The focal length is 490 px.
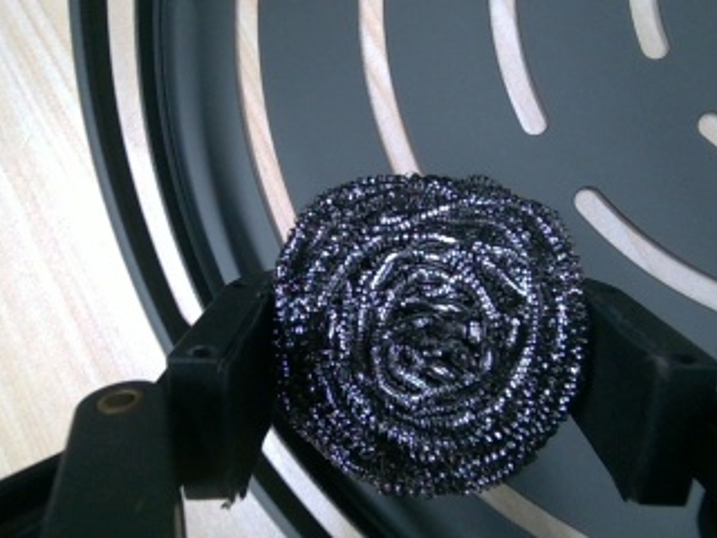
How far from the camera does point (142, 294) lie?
0.16 meters

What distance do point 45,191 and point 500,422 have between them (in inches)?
6.53

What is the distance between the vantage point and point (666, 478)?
6.6 centimetres

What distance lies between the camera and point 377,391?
69 millimetres

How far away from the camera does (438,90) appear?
148 millimetres

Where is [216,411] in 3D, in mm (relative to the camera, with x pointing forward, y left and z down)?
(64, 19, 19)

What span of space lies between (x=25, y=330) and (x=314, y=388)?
0.14m

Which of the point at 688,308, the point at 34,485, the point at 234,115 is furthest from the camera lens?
the point at 234,115

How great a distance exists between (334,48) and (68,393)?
0.462ft

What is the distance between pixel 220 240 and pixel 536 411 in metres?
0.11

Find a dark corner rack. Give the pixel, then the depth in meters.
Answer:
(612, 124), 0.140 meters

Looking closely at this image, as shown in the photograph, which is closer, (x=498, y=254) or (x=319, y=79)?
(x=498, y=254)

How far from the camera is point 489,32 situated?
0.15m

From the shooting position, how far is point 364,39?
151 millimetres

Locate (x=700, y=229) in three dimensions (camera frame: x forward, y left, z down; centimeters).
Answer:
(13.5, -9.7, -1.1)

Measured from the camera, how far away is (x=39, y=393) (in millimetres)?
162

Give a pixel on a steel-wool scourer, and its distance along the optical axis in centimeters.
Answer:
(431, 332), 6.8 centimeters

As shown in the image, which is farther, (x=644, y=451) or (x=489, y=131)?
(x=489, y=131)

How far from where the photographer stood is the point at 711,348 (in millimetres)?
134
